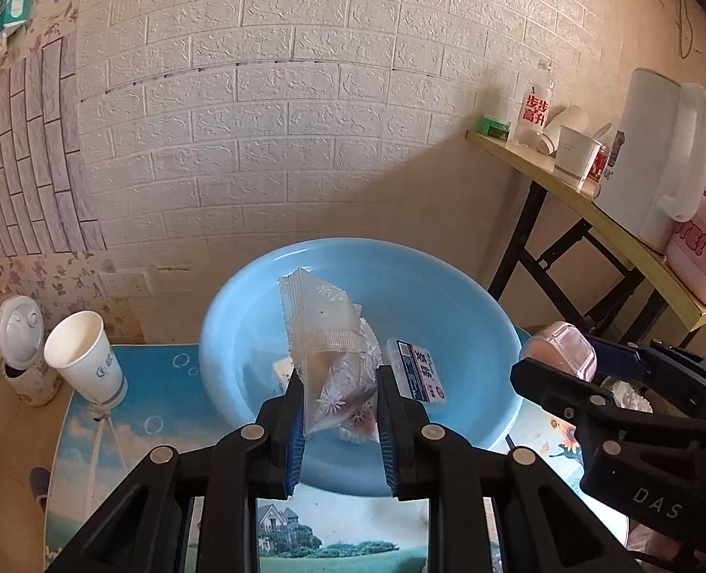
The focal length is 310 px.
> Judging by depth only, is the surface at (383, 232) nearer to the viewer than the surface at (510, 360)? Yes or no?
no
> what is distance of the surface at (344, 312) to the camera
11.8 centimetres.
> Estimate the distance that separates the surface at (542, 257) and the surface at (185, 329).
Just about 98.6 centimetres.
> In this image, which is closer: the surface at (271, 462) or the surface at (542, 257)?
Closer: the surface at (271, 462)
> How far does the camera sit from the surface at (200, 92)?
45.1 centimetres or so.
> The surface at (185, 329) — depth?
It's 82.5 centimetres away.
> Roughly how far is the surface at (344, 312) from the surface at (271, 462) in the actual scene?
Around 6.3 centimetres.
